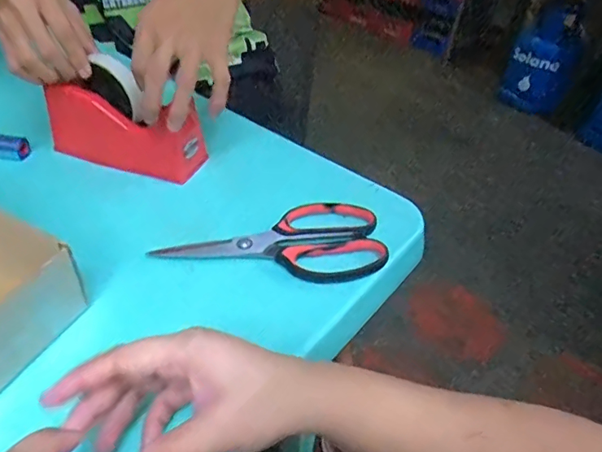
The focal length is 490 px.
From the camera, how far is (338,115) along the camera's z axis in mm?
829

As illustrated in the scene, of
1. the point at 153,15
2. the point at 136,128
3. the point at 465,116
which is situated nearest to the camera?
the point at 153,15

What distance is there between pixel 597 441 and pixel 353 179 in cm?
32.2

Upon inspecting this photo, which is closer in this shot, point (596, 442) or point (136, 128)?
point (596, 442)

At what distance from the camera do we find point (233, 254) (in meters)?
0.442

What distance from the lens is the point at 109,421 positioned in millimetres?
289

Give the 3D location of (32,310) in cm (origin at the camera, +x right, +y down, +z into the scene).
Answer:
(-19.4, 6.1, 35.5)

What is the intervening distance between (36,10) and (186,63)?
153mm

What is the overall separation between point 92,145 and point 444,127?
437 millimetres

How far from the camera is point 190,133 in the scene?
1.678 feet

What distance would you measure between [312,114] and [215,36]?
0.436m

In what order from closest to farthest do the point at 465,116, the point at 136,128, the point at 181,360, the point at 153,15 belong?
the point at 181,360
the point at 153,15
the point at 136,128
the point at 465,116

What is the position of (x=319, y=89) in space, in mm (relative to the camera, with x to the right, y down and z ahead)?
(31, -232, 828)

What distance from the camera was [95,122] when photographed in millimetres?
504

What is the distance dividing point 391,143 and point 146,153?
402 mm

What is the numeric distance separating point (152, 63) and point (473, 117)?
0.378 m

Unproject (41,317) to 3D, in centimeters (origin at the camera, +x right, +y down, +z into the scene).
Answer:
(-19.0, 6.7, 35.8)

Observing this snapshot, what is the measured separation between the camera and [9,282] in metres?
0.399

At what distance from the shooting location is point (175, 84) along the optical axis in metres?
0.438

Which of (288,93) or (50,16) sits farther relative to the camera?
(288,93)

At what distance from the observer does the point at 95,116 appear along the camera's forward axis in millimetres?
501

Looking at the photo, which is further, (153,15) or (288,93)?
(288,93)

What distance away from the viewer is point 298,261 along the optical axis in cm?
43.2
